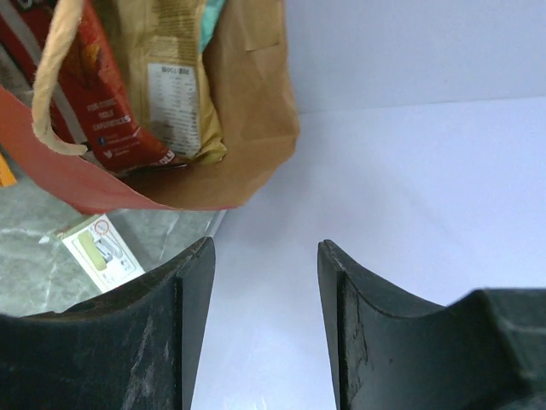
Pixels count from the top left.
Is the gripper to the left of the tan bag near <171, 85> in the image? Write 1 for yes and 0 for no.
0

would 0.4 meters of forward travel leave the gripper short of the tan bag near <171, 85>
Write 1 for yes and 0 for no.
0

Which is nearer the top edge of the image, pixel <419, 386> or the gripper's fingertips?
the gripper's fingertips

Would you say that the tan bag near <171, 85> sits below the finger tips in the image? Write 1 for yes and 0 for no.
0

